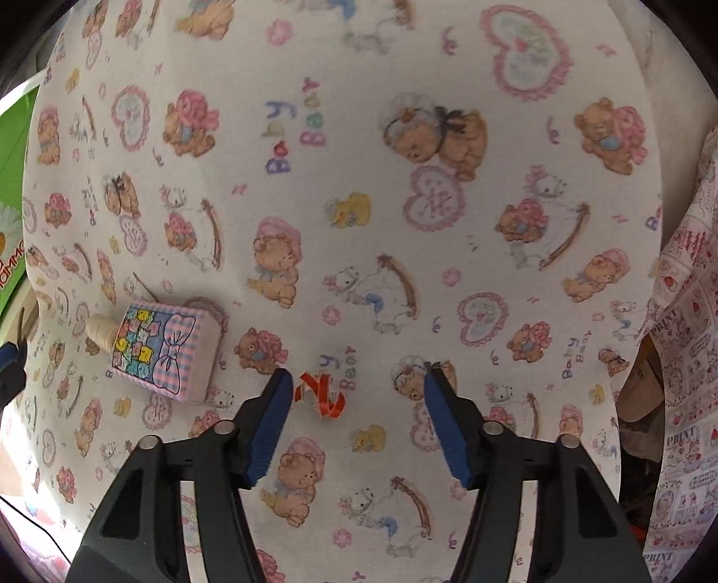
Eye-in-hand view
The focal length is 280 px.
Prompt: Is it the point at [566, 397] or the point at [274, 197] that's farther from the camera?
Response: It would be the point at [566, 397].

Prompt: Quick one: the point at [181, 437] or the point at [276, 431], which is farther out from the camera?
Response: My answer is the point at [181, 437].

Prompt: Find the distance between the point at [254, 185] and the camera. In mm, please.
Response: Approximately 101 mm.

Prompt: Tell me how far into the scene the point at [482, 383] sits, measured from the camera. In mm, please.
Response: It's 149 mm away.

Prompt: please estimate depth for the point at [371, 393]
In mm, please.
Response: It's roughly 147 mm from the lens.

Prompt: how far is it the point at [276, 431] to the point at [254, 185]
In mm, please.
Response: Best guess: 97 mm.

